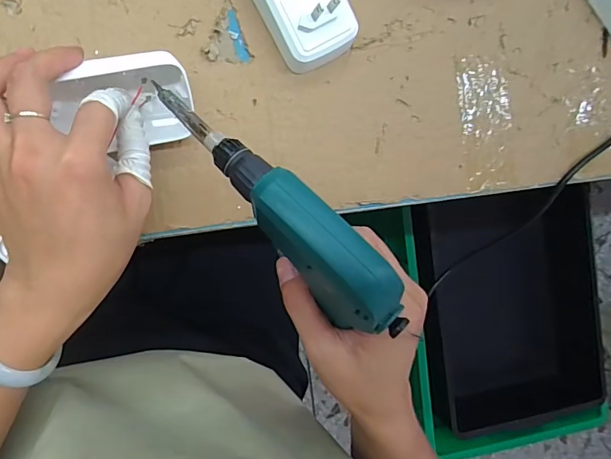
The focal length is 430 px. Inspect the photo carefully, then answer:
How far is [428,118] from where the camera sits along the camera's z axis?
1.142 feet

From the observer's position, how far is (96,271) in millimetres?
220

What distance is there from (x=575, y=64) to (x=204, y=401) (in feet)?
1.334

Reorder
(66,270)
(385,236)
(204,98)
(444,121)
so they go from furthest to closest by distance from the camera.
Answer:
(385,236) > (444,121) > (204,98) > (66,270)

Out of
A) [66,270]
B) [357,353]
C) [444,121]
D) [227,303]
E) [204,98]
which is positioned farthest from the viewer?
[227,303]

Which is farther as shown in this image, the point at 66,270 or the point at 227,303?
the point at 227,303

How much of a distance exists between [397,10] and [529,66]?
12.2 cm

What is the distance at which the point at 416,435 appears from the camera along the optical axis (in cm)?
32.8

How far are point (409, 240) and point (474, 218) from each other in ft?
0.378

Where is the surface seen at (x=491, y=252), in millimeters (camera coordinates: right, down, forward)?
(418, 49, 1063)

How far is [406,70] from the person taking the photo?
342 mm

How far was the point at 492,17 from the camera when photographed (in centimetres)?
36.0

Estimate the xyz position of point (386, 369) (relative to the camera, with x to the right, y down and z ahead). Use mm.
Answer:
(46, 83, 273)

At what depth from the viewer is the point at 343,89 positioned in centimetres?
32.8

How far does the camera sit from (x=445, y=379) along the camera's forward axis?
33.71 inches

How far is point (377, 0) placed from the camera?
330 mm

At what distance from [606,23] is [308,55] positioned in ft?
0.880

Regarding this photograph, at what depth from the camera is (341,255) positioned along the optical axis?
20.0 cm

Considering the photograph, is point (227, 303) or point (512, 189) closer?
point (512, 189)

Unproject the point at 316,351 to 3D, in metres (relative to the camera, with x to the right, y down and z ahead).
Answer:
(0.005, 0.072, 0.265)

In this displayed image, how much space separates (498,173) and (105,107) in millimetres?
306

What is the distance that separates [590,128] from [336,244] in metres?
0.308

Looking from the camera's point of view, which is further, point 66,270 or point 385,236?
point 385,236
